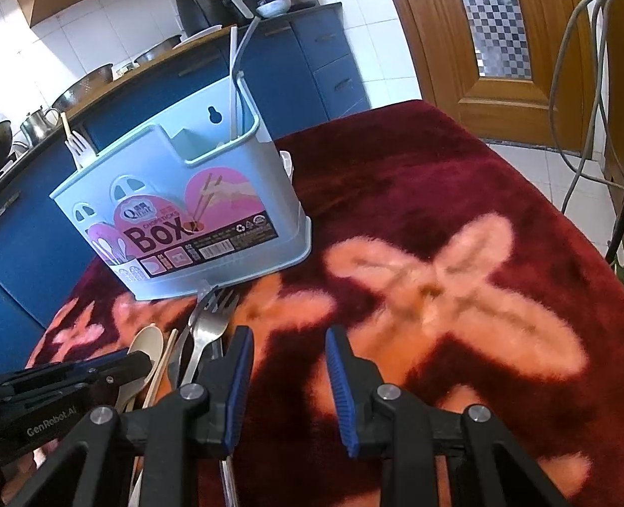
Question: the depth at the air fryer near 207,4?
(a) 168 centimetres
(b) 83 centimetres
Answer: b

Question: the depth at the maroon floral cloth near 462,220?
(a) 21 centimetres
(b) 11 centimetres
(c) 5 centimetres
Answer: a

Question: the depth at the point at 131,251?
(a) 32 centimetres
(b) 22 centimetres
Answer: b

Question: the depth at the point at 479,124?
(a) 121 centimetres
(b) 60 centimetres
Answer: a

Question: the depth at the point at 436,298?
(a) 8 centimetres
(b) 16 centimetres
Answer: b

Question: the depth at the point at 174,152?
(a) 35 centimetres
(b) 8 centimetres
(c) 17 centimetres
(d) 4 centimetres
Answer: c

Question: Depth of the point at 262,198 from the viewer?
(a) 9 centimetres
(b) 20 centimetres
Answer: b

Question: Pick the farther one: the point at 243,198 or the point at 354,29.
(a) the point at 243,198
(b) the point at 354,29
Answer: b

